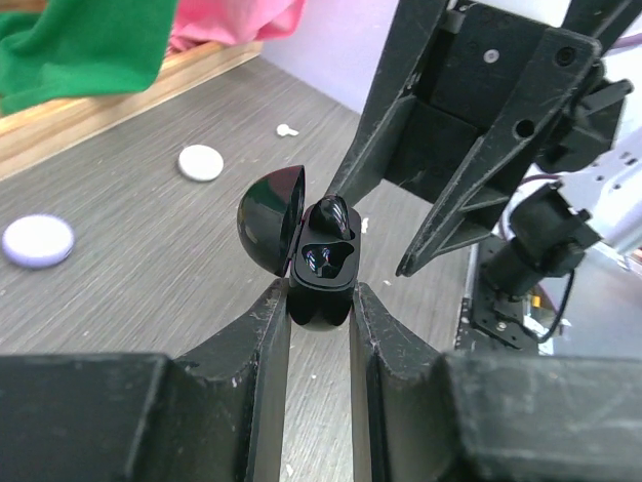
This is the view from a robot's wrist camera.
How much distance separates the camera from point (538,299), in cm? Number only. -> 56.1
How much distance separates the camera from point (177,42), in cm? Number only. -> 60.8
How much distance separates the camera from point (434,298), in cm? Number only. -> 48.1
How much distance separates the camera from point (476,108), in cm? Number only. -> 20.0
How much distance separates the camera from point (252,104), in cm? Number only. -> 62.2
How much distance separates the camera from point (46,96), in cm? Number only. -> 38.8
